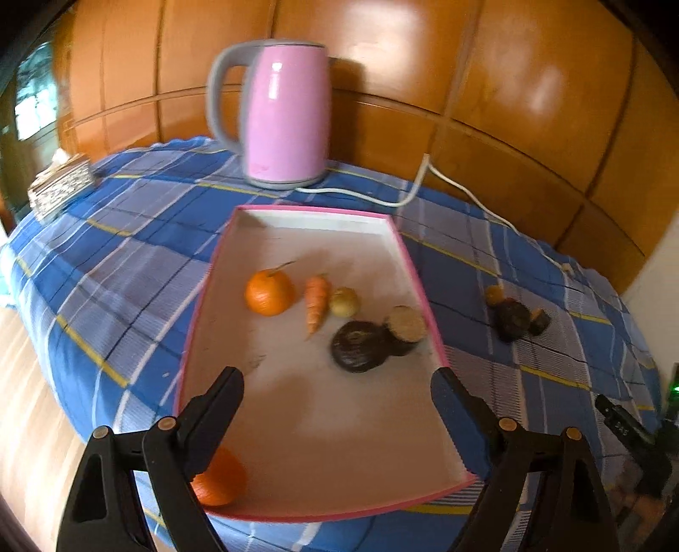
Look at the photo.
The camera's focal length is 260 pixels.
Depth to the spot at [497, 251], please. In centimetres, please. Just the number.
37.7
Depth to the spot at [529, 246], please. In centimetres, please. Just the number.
38.0
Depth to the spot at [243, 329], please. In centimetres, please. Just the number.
20.4
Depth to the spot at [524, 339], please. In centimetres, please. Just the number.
25.9
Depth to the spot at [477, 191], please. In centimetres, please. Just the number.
46.0
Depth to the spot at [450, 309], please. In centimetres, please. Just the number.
26.6
